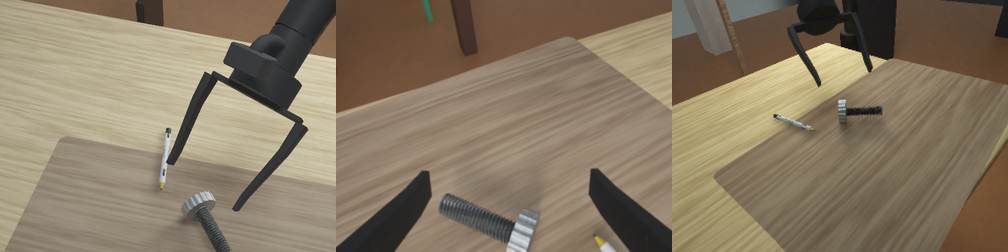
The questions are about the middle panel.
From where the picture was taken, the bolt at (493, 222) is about 204 millimeters away.
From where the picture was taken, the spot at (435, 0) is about 2441 millimeters away.
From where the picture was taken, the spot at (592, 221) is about 230 millimeters away.
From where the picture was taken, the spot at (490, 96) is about 345 millimeters away.
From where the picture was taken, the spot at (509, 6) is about 2278 millimeters away.
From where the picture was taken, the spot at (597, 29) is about 1955 millimeters away.
